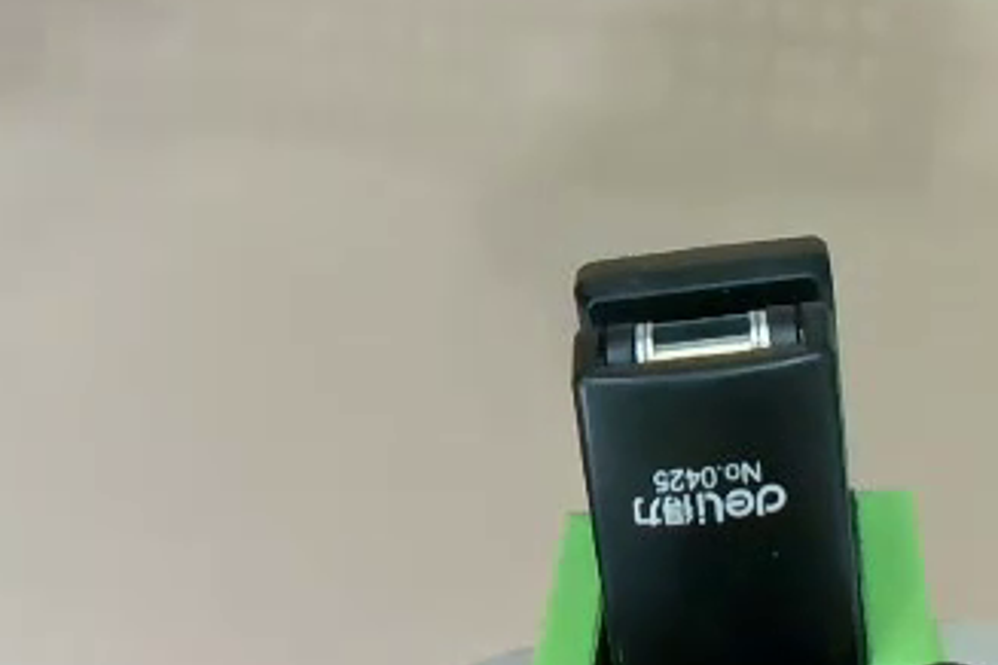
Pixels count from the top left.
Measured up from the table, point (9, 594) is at 0 mm.
